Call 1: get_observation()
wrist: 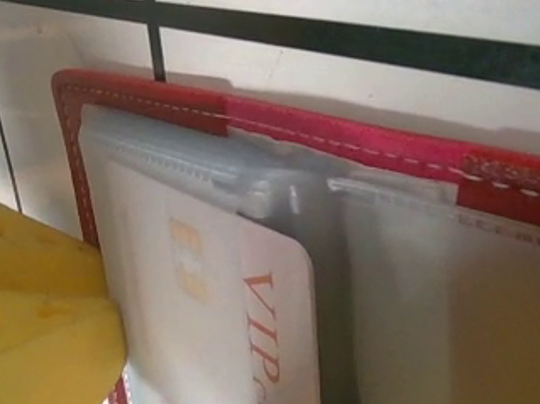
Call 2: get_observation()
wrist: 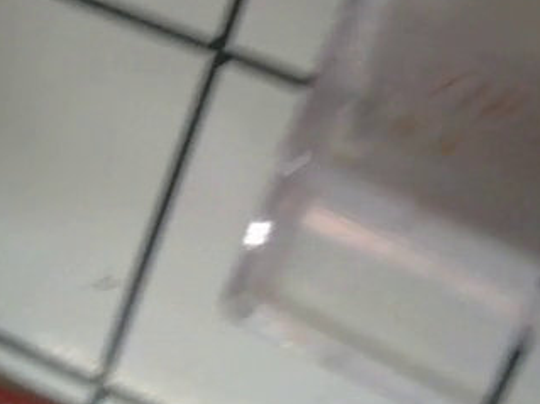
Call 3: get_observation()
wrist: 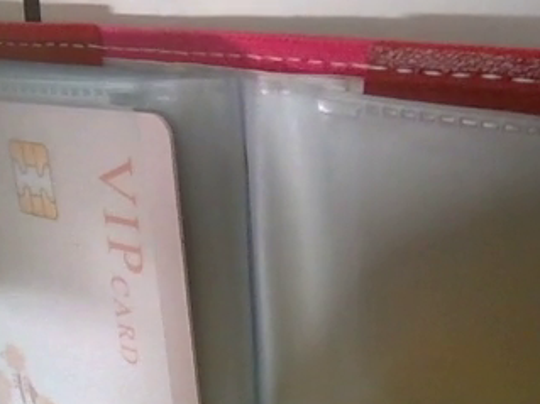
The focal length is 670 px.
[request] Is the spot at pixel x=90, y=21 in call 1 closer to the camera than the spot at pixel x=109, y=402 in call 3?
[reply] No.
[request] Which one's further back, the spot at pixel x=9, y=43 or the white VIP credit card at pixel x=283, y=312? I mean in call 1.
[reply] The spot at pixel x=9, y=43.
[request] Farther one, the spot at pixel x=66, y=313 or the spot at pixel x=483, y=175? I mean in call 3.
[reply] The spot at pixel x=66, y=313.
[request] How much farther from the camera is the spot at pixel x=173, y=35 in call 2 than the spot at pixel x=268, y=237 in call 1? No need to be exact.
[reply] 0.10 m.
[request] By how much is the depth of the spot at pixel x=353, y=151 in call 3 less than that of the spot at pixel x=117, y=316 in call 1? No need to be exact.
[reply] 0.05 m.
